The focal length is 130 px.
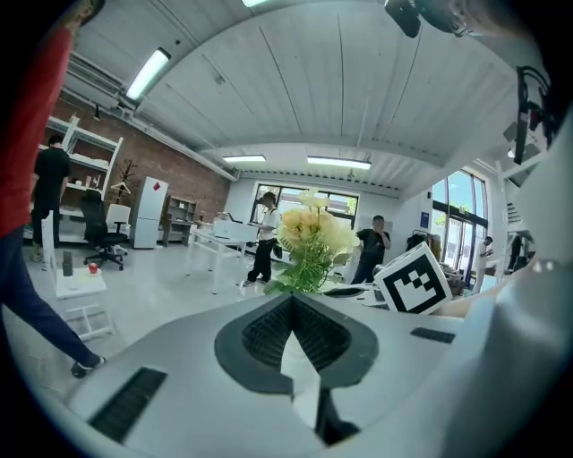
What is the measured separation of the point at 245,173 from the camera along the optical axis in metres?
4.577

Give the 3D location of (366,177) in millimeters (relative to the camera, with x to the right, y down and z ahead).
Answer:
(2073, -1310, 3180)

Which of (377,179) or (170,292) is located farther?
(377,179)

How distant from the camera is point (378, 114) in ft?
4.280

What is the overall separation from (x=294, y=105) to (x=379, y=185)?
10.446ft

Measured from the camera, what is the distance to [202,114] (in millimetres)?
1815

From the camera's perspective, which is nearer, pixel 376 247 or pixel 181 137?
pixel 376 247

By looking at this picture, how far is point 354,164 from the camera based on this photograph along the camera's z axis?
2.141 m

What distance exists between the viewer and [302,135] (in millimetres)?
2176

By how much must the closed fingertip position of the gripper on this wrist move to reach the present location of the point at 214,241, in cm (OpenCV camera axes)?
(-97.2, 13.3, 152.2)

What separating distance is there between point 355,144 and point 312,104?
0.963m

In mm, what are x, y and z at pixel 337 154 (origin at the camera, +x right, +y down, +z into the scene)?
(1046, -1536, 2562)

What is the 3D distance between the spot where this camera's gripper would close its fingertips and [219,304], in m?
1.834

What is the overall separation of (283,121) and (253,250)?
3.521 meters

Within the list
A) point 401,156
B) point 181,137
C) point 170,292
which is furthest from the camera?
point 181,137

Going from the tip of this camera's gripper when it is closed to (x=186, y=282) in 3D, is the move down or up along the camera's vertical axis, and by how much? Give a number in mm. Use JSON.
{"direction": "down", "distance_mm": 778}

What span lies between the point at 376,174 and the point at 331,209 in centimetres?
161.7

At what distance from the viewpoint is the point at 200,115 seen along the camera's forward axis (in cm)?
185.7

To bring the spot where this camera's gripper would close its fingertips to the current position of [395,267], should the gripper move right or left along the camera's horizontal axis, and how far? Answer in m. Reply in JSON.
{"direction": "right", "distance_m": 0.102}

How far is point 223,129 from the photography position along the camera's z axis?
229.9 cm

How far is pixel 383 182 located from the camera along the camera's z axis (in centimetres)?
310.4

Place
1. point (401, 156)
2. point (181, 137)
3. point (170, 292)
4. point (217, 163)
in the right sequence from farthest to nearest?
point (217, 163), point (181, 137), point (401, 156), point (170, 292)

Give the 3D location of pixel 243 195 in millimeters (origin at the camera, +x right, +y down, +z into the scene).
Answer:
(-1598, -1113, 4577)

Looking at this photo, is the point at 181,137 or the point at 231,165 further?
the point at 231,165

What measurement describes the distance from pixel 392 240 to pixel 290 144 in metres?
3.615

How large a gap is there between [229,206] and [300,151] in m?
3.202

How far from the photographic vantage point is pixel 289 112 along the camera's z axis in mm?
1714
